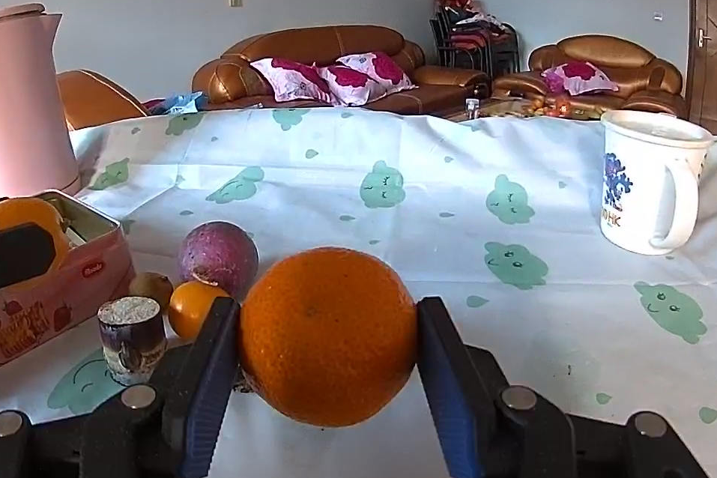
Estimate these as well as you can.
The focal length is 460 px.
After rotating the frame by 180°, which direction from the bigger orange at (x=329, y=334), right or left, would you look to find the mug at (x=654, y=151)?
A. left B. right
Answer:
A
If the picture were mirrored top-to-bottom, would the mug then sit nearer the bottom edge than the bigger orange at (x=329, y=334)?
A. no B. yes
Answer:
B
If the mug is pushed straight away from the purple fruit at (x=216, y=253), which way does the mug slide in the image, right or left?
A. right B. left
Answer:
A
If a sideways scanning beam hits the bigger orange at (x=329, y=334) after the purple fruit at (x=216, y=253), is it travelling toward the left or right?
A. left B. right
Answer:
B
